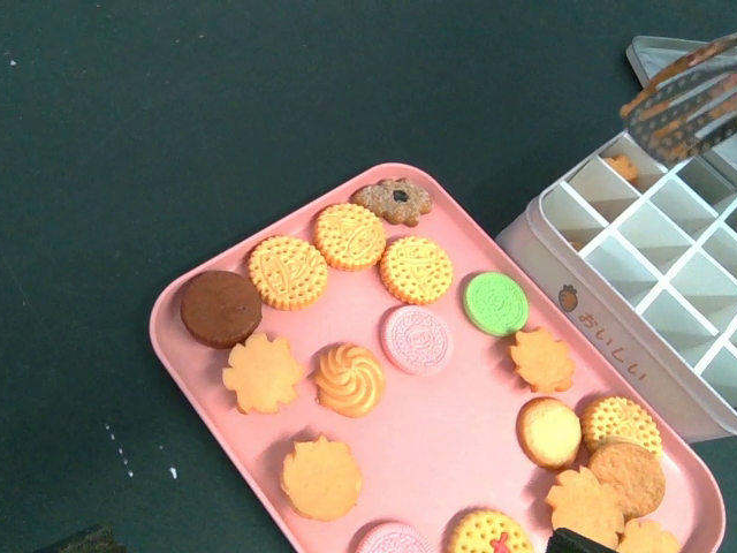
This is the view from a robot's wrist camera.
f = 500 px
### Is point (549, 32) nearer the camera than point (401, 126) is?
no

### Which of the two, point (507, 101) or point (637, 466), is further from the camera? Tell me briefly.
Of point (507, 101) and point (637, 466), the one sitting further away is point (507, 101).

### What's the z-distance of point (605, 101) from the camera, in inches? Tell me briefly.
From where the picture was taken, point (605, 101) is about 18.8 inches away.

### Estimate the true distance between point (507, 101) and point (637, 466). [inches] Tell me briefly.
The real-world distance between point (507, 101) and point (637, 466) is approximately 11.8 inches.

### At what distance from the camera does point (303, 82) appear, in inches? Tell me briefly.
From the viewpoint of this photo, point (303, 82) is 15.3 inches away.

### If I drew a straight line from point (404, 130) to point (605, 101), how long would it be, in inches? Tell me briefly.
distance from point (404, 130) to point (605, 101) is roughly 8.4 inches

### Guess how far point (404, 130) is from the lens. [inches] Tell me briefly.
From the viewpoint of this photo, point (404, 130) is 15.5 inches away.

